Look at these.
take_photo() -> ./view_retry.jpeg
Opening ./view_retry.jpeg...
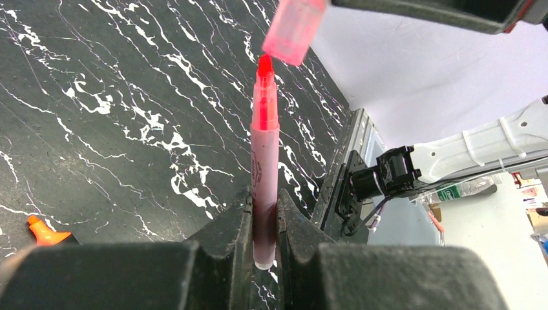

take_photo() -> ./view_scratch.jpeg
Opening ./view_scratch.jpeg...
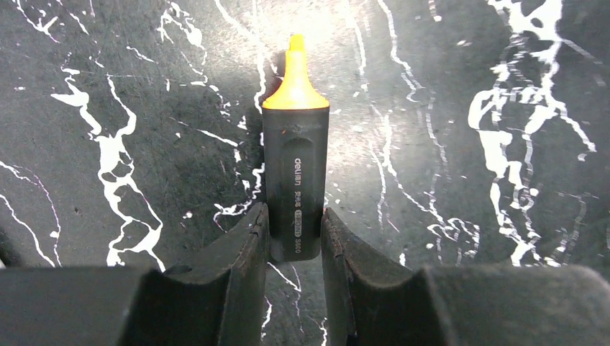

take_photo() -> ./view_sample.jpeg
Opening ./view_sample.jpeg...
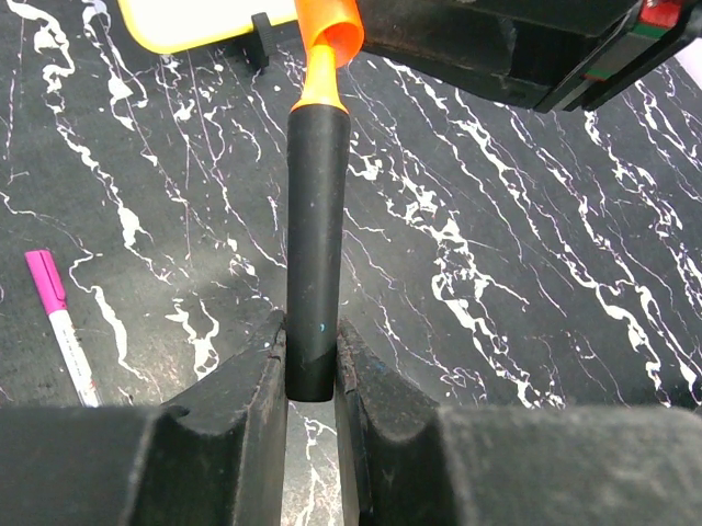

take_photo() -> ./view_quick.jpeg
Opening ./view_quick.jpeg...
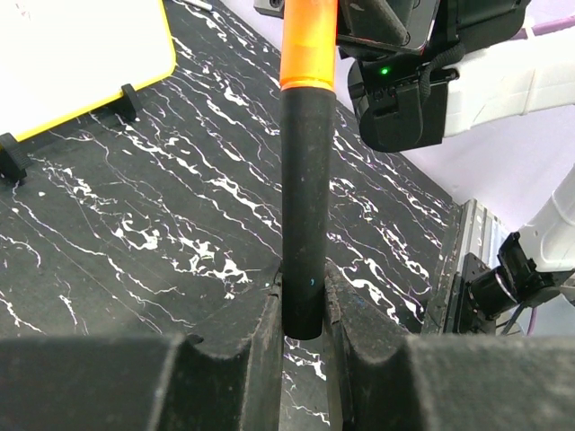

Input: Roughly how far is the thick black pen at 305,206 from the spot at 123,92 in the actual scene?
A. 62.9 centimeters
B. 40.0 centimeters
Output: B. 40.0 centimeters
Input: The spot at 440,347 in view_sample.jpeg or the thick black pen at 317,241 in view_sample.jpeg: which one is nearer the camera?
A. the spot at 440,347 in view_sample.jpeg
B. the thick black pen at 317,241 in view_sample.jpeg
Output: B. the thick black pen at 317,241 in view_sample.jpeg
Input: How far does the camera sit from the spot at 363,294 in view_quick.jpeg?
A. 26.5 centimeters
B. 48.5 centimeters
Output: B. 48.5 centimeters
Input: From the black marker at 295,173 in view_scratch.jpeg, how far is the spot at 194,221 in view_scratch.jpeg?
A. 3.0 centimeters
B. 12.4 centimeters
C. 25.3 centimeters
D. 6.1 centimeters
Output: D. 6.1 centimeters
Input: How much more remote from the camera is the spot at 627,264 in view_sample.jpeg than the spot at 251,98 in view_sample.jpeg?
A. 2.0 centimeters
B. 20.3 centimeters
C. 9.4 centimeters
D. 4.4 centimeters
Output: C. 9.4 centimeters
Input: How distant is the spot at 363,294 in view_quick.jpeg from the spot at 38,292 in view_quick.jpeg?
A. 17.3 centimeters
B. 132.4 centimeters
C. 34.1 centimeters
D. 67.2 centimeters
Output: C. 34.1 centimeters
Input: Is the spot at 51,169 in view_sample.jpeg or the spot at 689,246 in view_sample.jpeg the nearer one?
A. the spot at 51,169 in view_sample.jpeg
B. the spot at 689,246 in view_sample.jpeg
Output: A. the spot at 51,169 in view_sample.jpeg
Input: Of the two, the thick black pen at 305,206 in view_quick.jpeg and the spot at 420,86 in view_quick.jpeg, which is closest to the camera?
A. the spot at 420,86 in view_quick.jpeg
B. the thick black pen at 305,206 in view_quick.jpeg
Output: B. the thick black pen at 305,206 in view_quick.jpeg
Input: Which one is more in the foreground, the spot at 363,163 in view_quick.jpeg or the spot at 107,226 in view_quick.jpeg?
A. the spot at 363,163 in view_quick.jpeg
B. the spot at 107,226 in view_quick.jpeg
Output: B. the spot at 107,226 in view_quick.jpeg
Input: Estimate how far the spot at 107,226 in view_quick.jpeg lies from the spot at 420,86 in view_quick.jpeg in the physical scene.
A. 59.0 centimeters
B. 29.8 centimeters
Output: B. 29.8 centimeters
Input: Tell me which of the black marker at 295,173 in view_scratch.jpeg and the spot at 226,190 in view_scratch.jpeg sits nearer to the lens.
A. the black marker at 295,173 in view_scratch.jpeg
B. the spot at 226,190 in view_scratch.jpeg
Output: A. the black marker at 295,173 in view_scratch.jpeg
